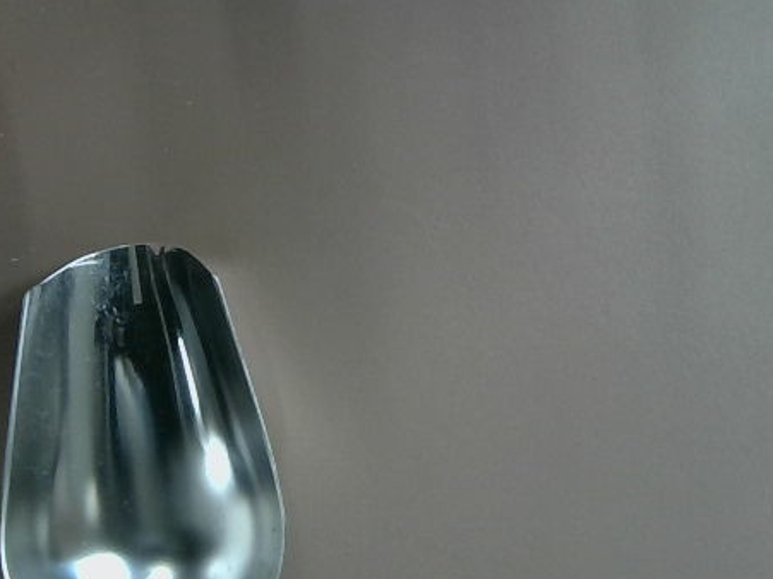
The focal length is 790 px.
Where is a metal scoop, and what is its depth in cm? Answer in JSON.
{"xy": [143, 483], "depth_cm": 28.3}
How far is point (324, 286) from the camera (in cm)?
30.0
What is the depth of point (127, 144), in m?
0.30
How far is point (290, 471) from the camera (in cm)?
31.0
